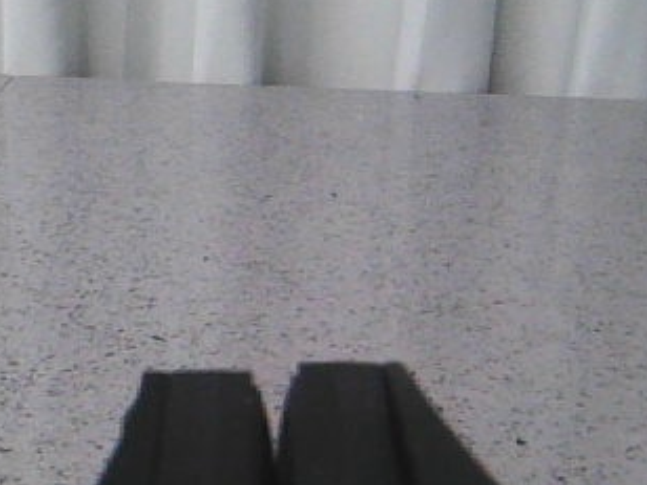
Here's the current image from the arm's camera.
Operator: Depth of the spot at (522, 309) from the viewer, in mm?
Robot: 409 mm
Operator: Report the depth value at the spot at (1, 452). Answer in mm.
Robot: 297 mm
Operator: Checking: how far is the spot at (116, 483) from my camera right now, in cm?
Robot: 9 cm
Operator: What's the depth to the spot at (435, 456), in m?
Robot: 0.09 m
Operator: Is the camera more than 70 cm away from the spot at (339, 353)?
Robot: no
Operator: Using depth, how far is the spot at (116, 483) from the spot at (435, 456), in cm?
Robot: 3 cm
